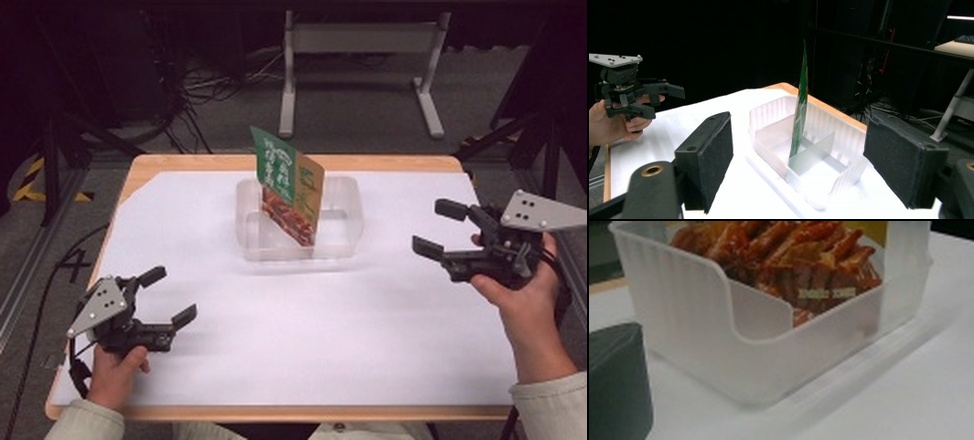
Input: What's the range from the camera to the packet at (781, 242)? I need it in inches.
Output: About 12.2 in
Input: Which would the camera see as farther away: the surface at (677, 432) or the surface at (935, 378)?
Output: The surface at (935, 378)
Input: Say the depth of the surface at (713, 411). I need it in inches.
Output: About 10.9 in
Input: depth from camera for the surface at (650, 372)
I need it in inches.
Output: About 12.7 in
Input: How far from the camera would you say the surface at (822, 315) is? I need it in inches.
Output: About 11.1 in
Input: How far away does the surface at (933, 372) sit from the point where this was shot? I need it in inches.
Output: About 12.6 in
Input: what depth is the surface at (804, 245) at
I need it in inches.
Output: About 12.1 in
